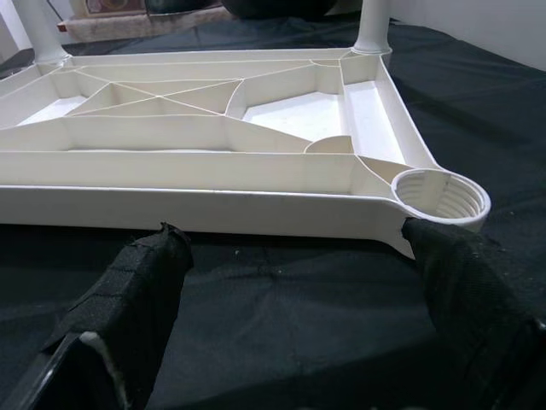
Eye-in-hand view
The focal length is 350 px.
Prompt: camera to the point at [462, 209] distance pls
Report lengths in millimetres.
Response: 222

Prompt: Depth order question: does the point at [192, 37] come after the point at [46, 269] going away from the camera?
Response: Yes.

Prompt: Looking at this photo, is the point at [40, 13] farther from the camera than the socket at [439, 195]?
Response: Yes.

Prompt: I want to know how far the point at [79, 118] is from the camera. Report lengths in millimetres.
Response: 363

Prompt: Which is at a greater distance from the camera, the point at [311, 176] or the point at [250, 277]?
Response: point at [311, 176]

Prompt: I'd like to know the distance between the socket at [439, 195] and the point at [40, 13]. Report lengths in millimetres.
Response: 594

